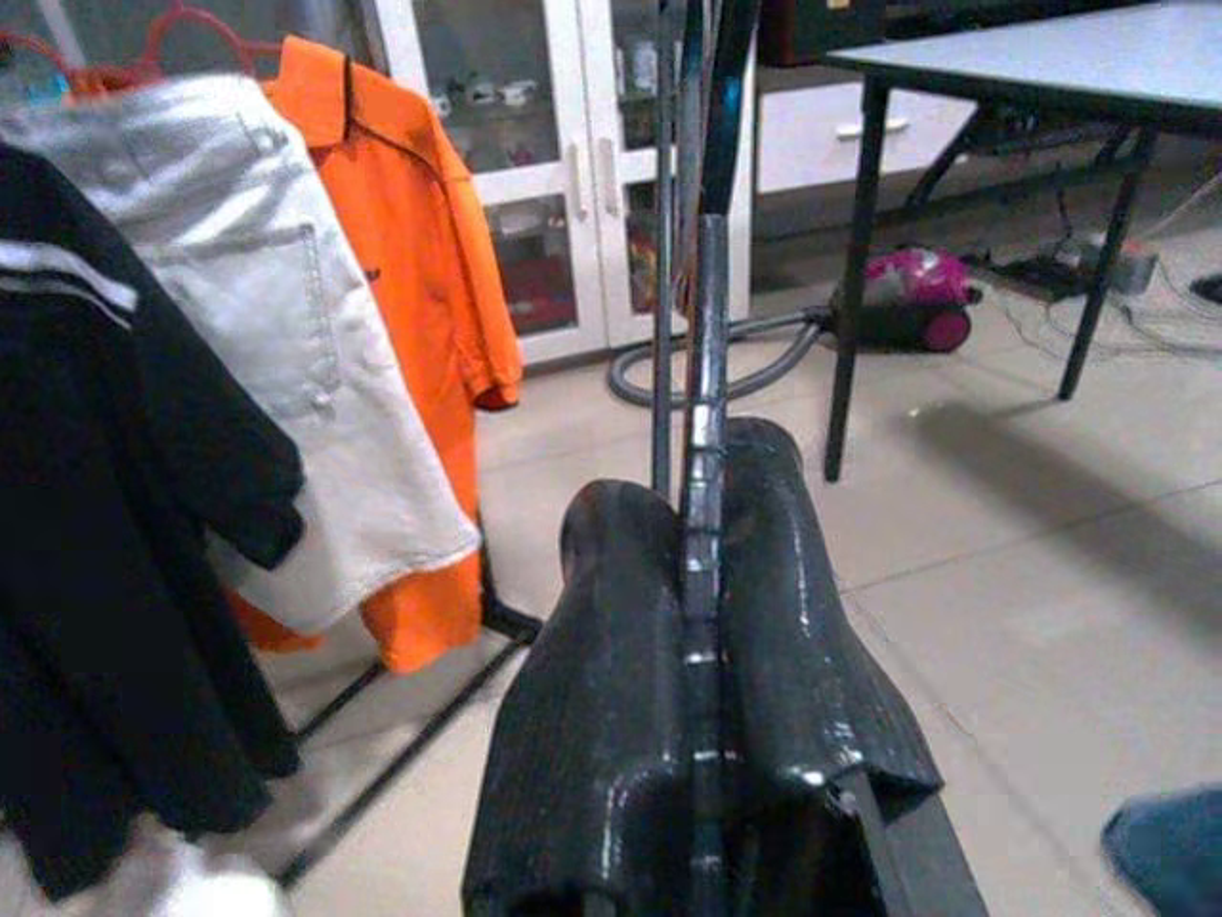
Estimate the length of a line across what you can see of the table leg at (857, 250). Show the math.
True span ≈ 60.9 cm
Edge pixels: (831, 480), (877, 80)
Span in the image = √((877 − 831)² + (480 − 80)²) = 403 px
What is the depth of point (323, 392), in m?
0.607
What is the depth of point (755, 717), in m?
0.060
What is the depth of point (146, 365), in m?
0.492
